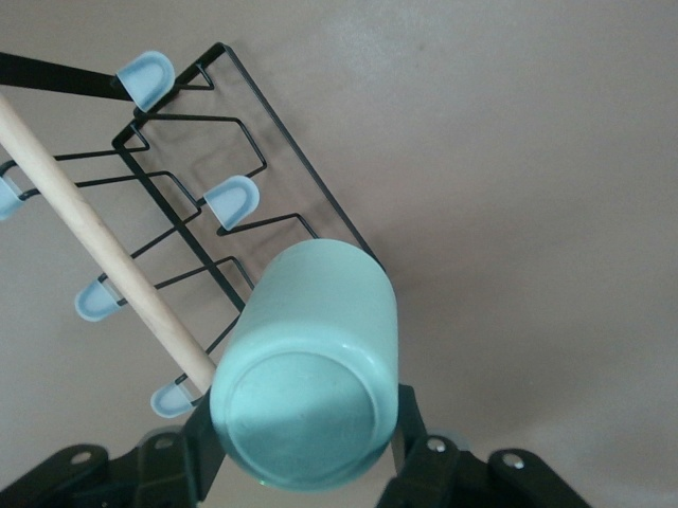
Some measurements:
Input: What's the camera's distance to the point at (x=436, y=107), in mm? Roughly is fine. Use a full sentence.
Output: The camera's distance to the point at (x=436, y=107) comes out to 307 mm.
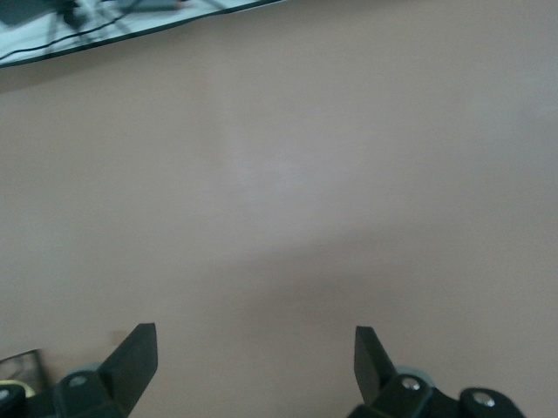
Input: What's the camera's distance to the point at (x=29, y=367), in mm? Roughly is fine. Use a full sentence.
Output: The camera's distance to the point at (x=29, y=367) comes out to 532 mm.
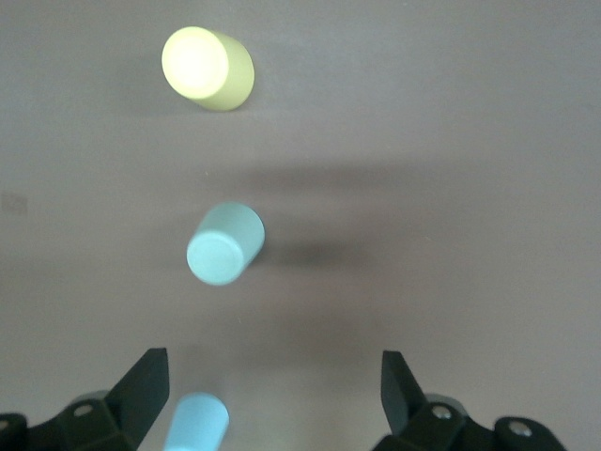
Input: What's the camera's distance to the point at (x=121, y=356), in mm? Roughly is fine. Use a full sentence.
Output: The camera's distance to the point at (x=121, y=356) comes out to 483 mm.
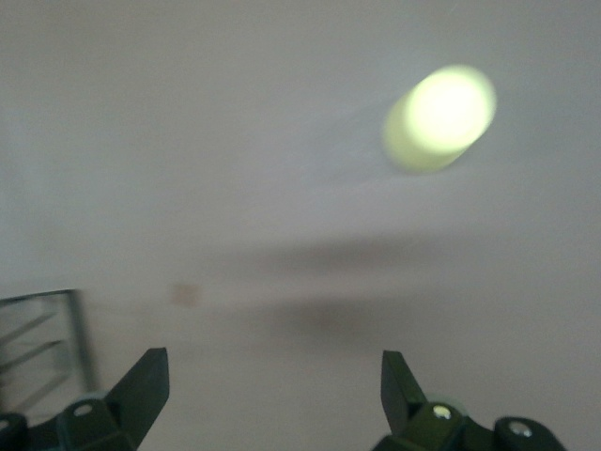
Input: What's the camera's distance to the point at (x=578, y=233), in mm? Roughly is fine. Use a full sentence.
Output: The camera's distance to the point at (x=578, y=233) comes out to 321 mm.
